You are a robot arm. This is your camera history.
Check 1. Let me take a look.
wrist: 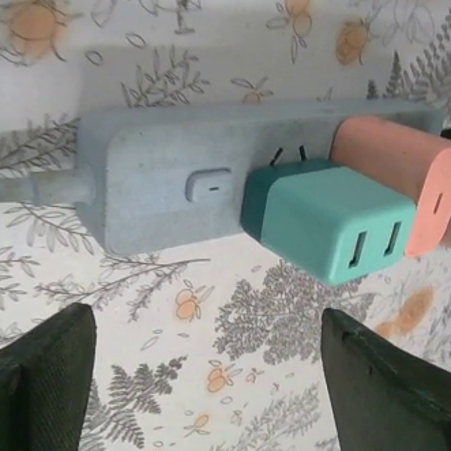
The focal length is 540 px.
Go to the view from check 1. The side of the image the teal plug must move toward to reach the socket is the left.
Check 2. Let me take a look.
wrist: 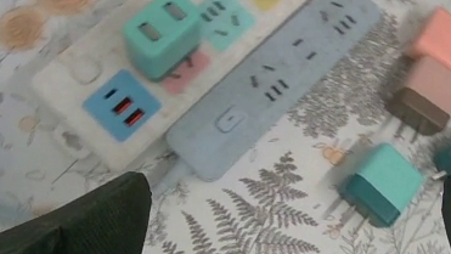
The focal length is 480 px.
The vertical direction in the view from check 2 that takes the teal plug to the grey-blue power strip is down.
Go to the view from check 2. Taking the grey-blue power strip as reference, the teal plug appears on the left side in the photo.
